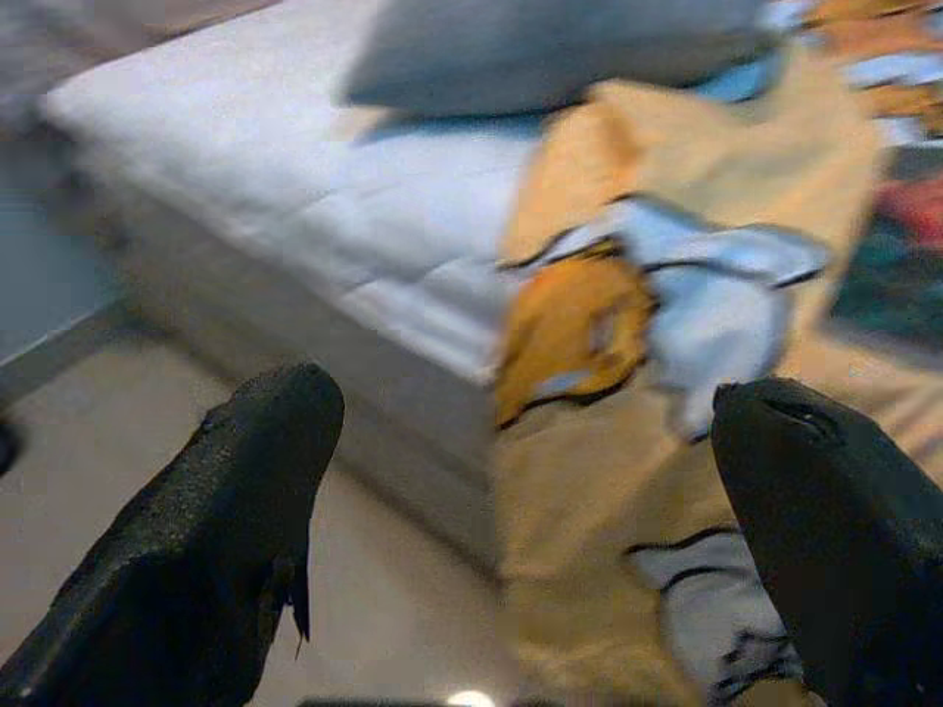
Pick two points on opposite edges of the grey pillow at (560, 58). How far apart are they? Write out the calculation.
True span ≈ 36.9 cm
Edge pixels: (358, 58), (747, 58)
Span in the image = 747 − 358 = 389 px
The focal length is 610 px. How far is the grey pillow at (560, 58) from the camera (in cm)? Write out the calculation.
Depth = focal length × true span ÷ span in the image = 610 × 36.9 ÷ 389 = 57.9 cm
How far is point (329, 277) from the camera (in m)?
0.650
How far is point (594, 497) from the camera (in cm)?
43.3
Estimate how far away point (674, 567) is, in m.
0.421
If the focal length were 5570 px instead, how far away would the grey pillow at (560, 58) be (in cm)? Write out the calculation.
Depth = focal length × true span ÷ span in the image = 5570 × 36.9 ÷ 389 = 528.4 cm
